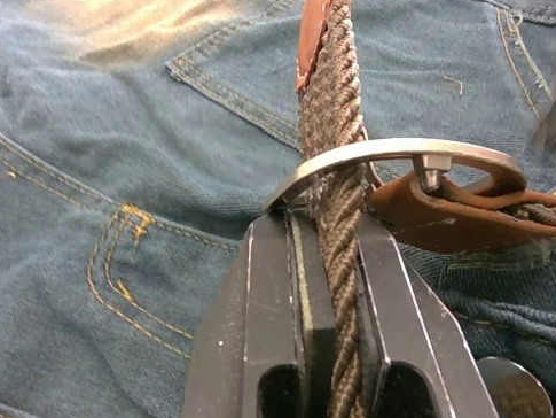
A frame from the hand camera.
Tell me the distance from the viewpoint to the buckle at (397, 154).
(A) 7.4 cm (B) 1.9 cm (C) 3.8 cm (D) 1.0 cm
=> A
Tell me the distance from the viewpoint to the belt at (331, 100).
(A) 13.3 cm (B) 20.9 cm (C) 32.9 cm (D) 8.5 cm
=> D
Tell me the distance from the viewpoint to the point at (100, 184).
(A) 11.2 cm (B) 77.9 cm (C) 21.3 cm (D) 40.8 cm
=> C
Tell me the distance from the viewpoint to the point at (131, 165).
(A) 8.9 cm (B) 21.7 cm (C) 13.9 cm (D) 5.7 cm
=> B
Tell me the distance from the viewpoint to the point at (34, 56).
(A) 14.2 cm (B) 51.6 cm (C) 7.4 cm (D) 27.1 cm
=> D
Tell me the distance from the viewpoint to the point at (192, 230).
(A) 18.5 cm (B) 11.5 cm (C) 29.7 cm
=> A
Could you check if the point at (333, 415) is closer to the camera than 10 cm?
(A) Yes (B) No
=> A
